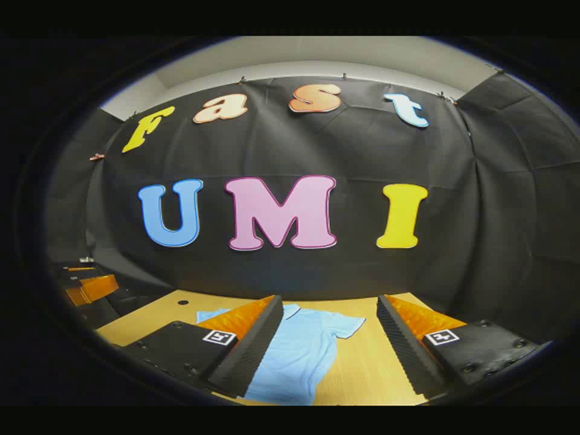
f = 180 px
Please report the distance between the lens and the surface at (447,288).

59.7 centimeters.

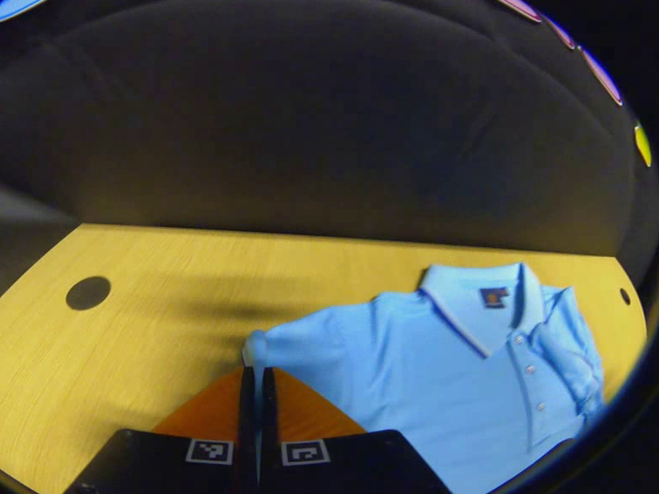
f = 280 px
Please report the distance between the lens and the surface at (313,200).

24.9 centimeters.

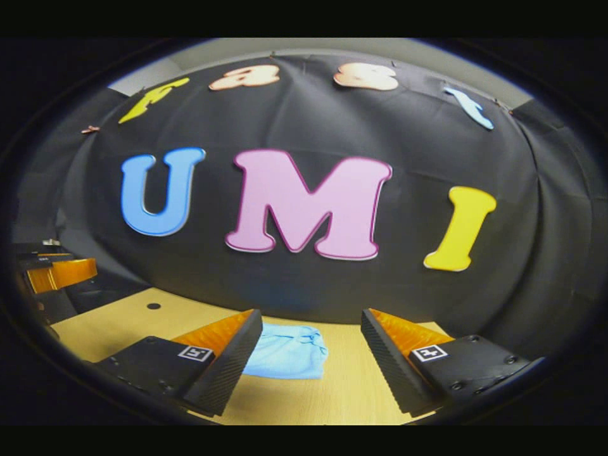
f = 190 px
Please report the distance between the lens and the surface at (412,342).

7.4 centimeters.

